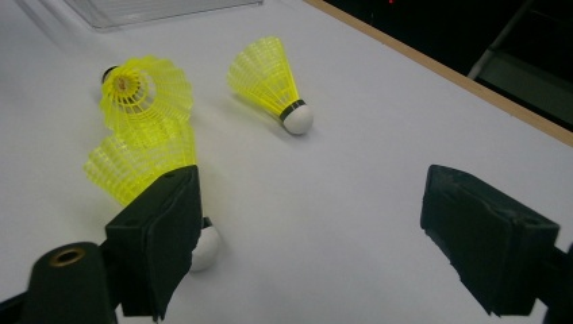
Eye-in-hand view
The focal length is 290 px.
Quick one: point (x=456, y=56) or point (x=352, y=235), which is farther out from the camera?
It's point (x=456, y=56).
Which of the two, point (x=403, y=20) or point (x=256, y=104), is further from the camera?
My answer is point (x=403, y=20).
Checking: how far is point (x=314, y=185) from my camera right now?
About 22.9 cm from the camera.
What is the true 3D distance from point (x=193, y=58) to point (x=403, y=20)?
176.0 cm or so.
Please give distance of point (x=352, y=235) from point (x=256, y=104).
It comes to 15.1 cm.
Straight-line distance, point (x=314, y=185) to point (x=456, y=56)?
Best guess: 167.4 cm.
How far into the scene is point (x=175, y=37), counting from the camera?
I'd say 33.7 cm.
